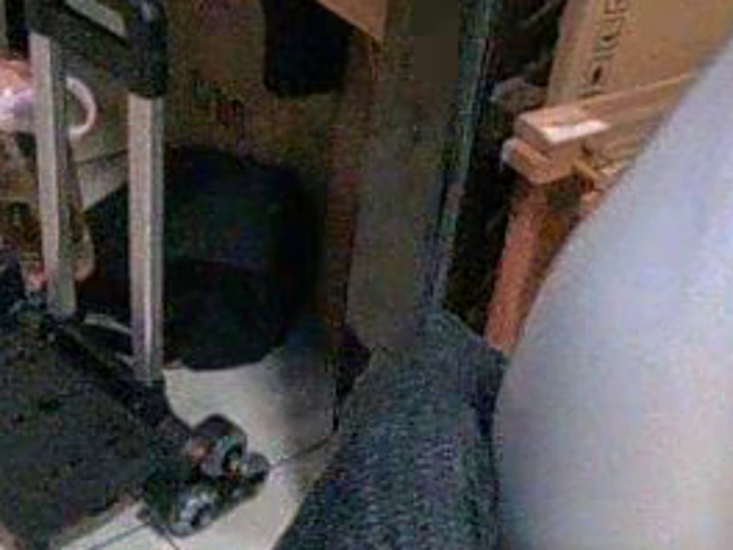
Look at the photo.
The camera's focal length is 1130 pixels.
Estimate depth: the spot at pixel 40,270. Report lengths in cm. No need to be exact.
I'd estimate 111 centimetres.
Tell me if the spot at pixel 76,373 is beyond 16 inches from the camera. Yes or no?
Yes
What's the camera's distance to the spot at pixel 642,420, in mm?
The depth is 63 millimetres.
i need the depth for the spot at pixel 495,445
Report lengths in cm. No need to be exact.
That's 7 centimetres.
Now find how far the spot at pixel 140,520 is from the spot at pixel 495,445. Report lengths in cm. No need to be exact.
~93 centimetres
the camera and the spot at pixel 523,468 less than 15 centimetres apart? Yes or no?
Yes
